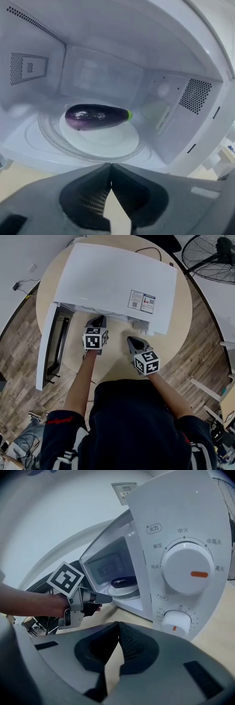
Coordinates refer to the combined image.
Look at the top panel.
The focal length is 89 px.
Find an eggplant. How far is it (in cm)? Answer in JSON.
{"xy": [96, 116], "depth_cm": 15.1}
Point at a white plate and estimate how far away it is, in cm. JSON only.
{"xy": [103, 142], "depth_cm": 15.6}
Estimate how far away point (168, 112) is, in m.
0.174
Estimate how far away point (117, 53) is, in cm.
23.0
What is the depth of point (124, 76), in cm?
30.4
